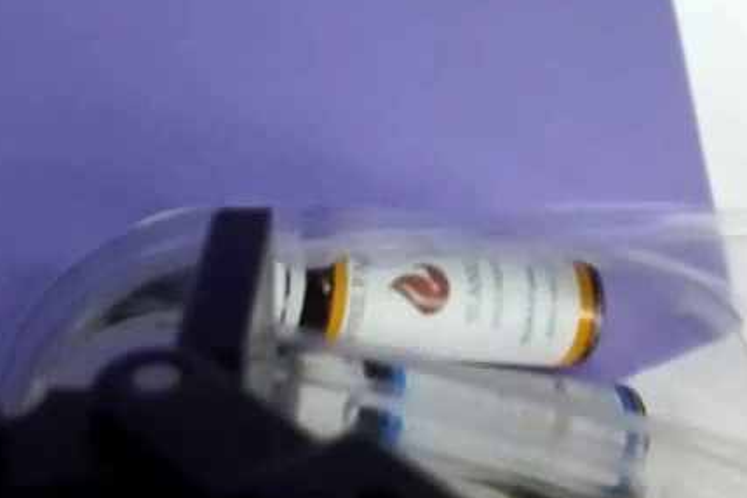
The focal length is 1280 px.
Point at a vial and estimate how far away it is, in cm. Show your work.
Position in the image: (505, 312)
Edge pixels: (438, 358), (440, 255)
Apparent span = sqrt((440 - 438)**2 + (358 - 255)**2) = 103 px
Real span ~ 2.1 cm
Depth = focal length * real span / apparent span = 1280 * 2.1 / 103 = 26.1 cm
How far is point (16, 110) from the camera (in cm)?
23.9
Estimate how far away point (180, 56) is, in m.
0.246
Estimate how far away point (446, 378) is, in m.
0.256
